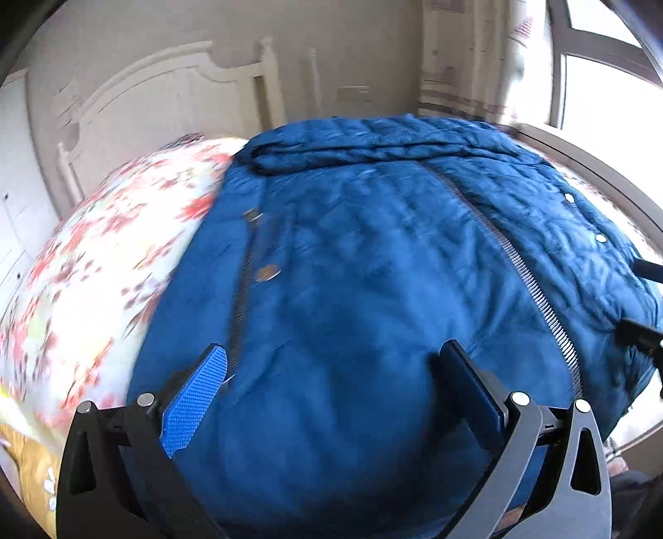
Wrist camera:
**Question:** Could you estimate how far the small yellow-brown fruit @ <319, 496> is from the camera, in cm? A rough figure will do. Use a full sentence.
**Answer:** I can't answer that: there isn't a small yellow-brown fruit in the photo.

**Question:** Taking 40 centimetres as the threshold, is point <122, 248> beyond it from the camera? (yes/no)
**Answer:** no

**Question:** Does the photo show a blue coat? (yes/no)
**Answer:** yes

